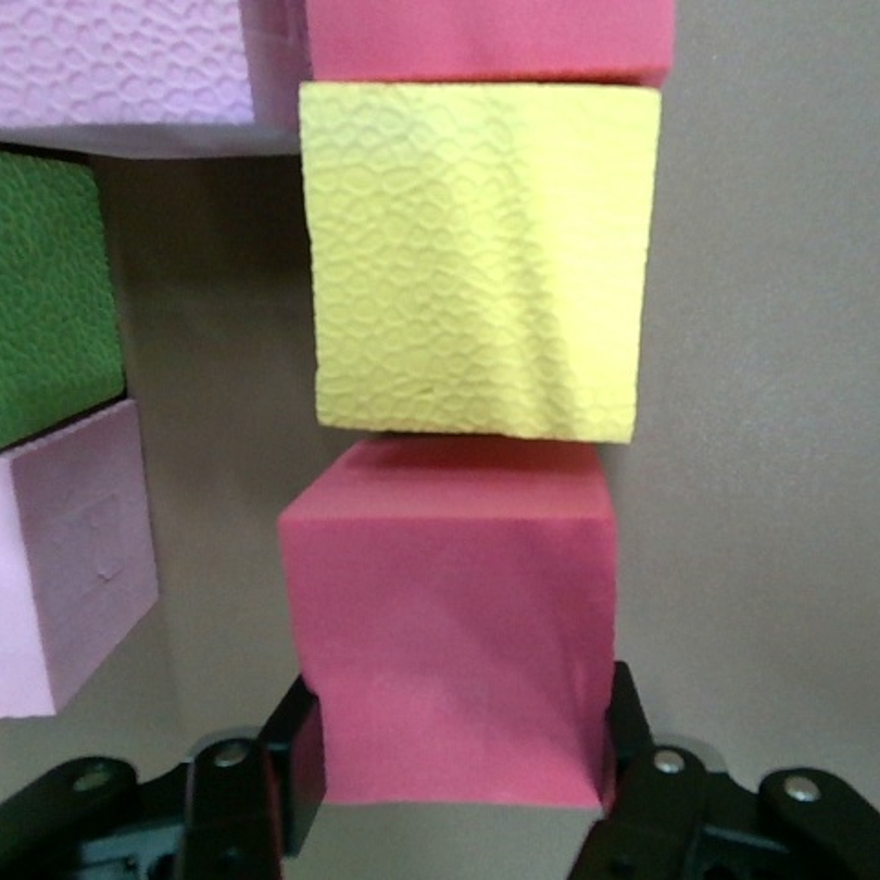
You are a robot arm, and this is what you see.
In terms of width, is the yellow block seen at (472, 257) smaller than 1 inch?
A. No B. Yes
A.
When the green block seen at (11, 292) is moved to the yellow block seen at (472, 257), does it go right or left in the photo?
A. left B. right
B.
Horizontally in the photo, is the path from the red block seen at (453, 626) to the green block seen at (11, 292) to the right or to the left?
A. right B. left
B.
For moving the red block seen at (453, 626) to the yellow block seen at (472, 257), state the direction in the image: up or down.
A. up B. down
A.
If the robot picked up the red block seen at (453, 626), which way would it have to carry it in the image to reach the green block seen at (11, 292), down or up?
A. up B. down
A.
